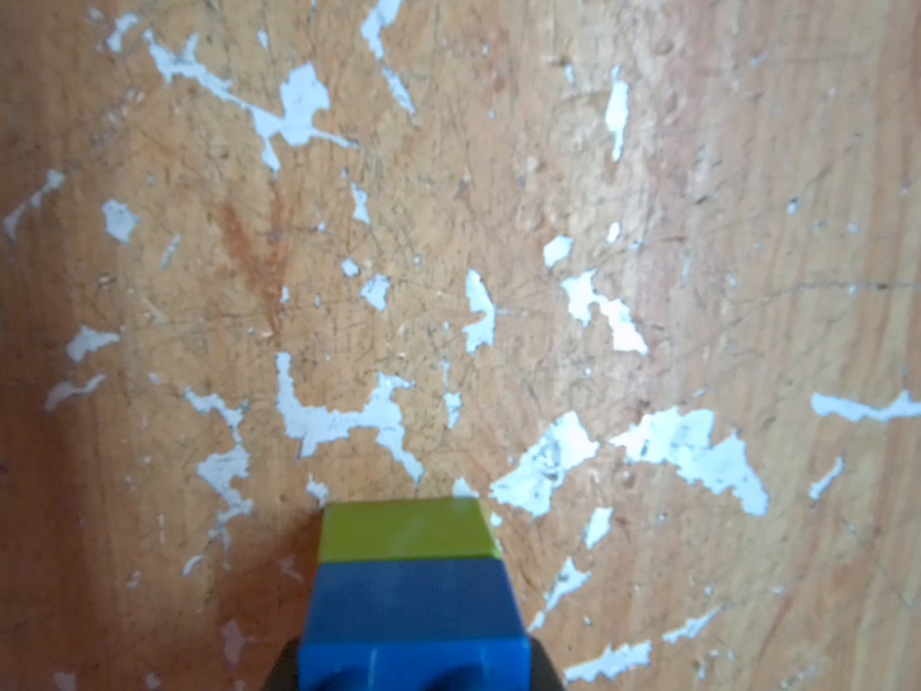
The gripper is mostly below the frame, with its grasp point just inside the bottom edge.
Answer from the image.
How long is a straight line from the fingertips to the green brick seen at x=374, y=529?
I'd put it at 2.3 cm.

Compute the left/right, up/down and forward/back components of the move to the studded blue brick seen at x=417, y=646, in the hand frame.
It needs 0.0 cm right, 2.5 cm up and 1.5 cm back.

